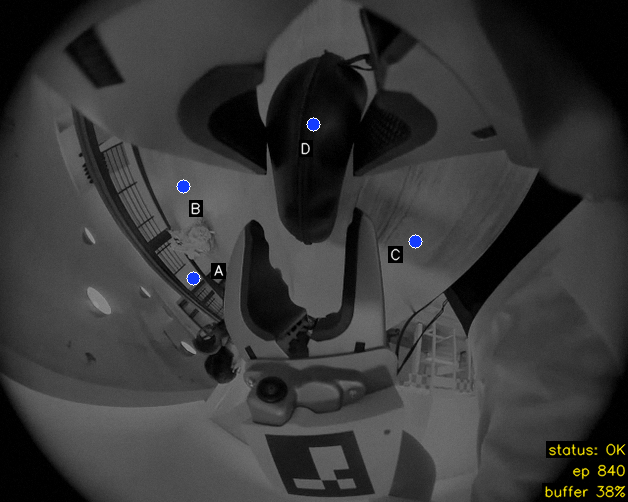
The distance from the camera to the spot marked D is seventy-two millimetres.
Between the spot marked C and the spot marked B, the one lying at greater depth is the spot marked B.
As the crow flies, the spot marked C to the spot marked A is six thousand seven hundred eighty-six millimetres.
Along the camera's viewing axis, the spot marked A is four thousand eight hundred fifty millimetres out.
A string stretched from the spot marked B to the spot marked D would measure four hundred thirty millimetres.
